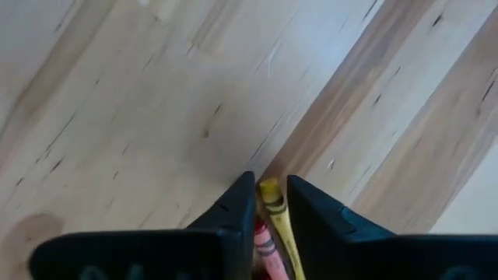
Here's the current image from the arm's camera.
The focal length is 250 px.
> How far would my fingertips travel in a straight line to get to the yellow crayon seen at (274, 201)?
0.008 m.
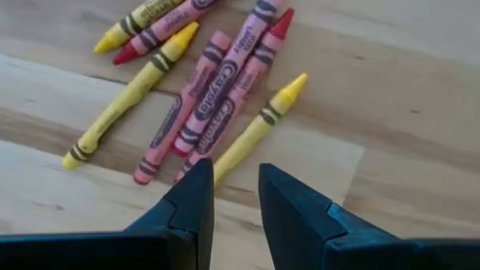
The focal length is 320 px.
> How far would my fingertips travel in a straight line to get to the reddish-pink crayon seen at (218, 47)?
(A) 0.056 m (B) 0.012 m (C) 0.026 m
A
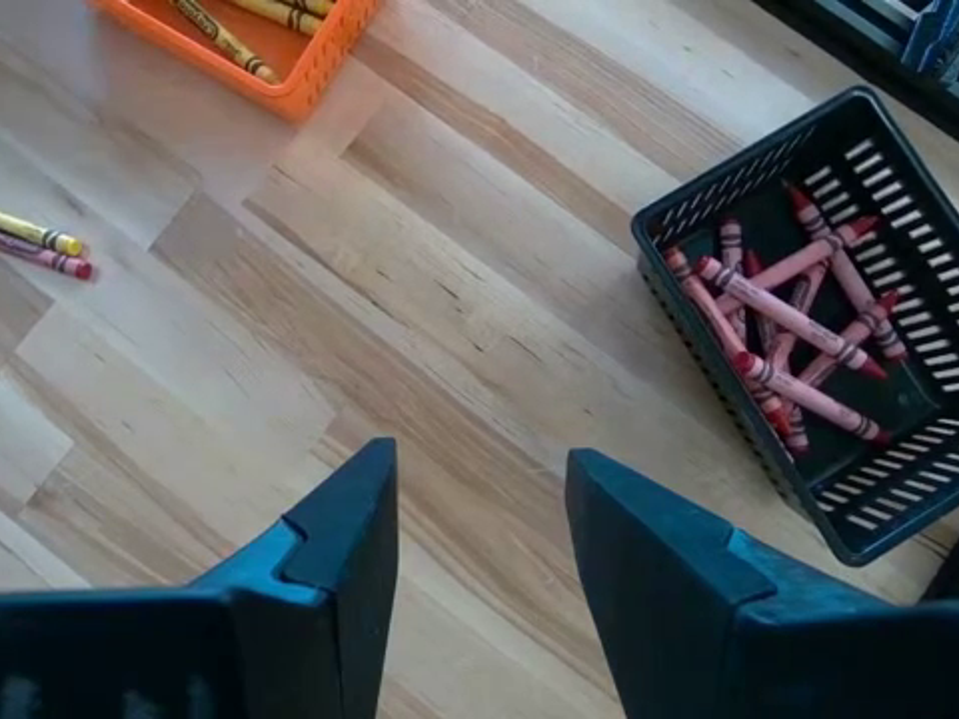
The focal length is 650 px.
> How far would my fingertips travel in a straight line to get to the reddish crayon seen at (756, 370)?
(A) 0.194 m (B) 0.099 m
A
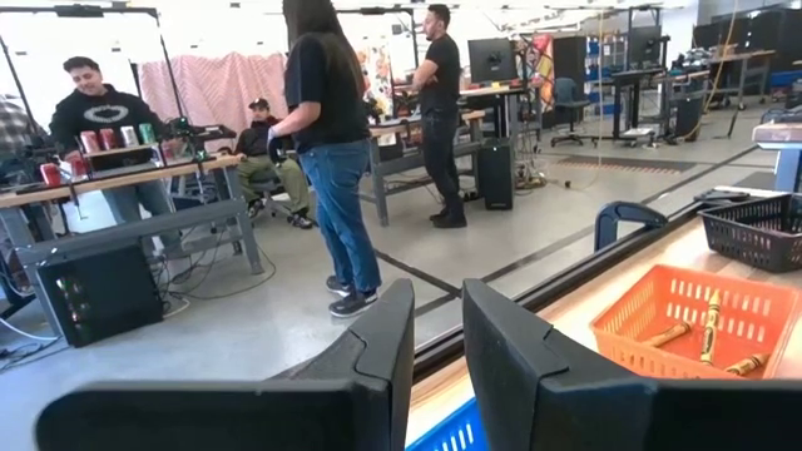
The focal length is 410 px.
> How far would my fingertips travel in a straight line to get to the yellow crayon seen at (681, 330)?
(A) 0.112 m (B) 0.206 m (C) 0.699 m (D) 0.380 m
D
